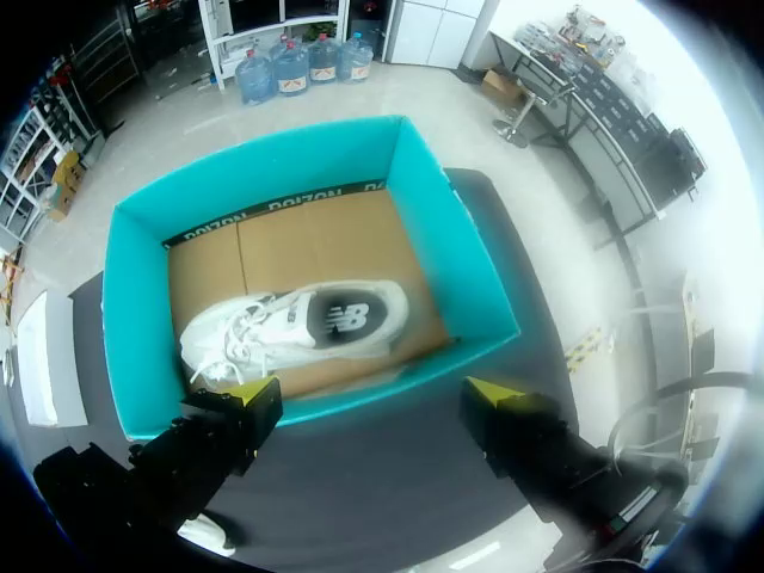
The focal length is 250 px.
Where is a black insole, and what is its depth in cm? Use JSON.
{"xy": [343, 316], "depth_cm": 22.5}
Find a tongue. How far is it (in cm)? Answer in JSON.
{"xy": [284, 327], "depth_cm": 21.6}
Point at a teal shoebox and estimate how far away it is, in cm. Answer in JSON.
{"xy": [288, 164], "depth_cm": 28.3}
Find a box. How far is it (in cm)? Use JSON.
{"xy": [499, 88], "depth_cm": 169.5}
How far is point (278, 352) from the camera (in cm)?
22.6
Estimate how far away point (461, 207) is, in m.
0.233
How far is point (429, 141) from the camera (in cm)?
151.8
